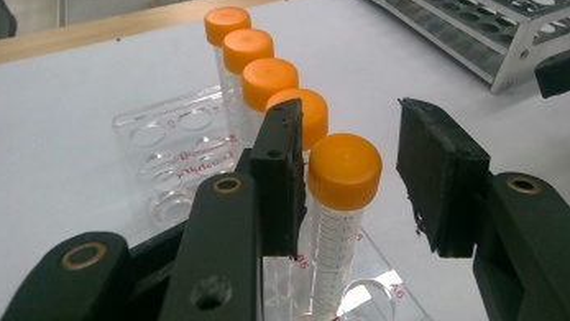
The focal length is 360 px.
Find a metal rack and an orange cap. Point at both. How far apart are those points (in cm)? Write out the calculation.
Metal rack: pixel (498, 10), depth ~ 28.8 cm
Orange cap: pixel (345, 165), depth ~ 9.6 cm
Gap in the image plane ~ 17.4 cm
Depth gap = 28.8 - 9.6 = 19.2 cm
Total distance = sqrt(gap in the image plane**2 + depth gap**2) = sqrt(17.4**2 + 19.2**2) = 25.9 cm
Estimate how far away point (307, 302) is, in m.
0.12
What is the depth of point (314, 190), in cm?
10.0
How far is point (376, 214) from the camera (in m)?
0.23
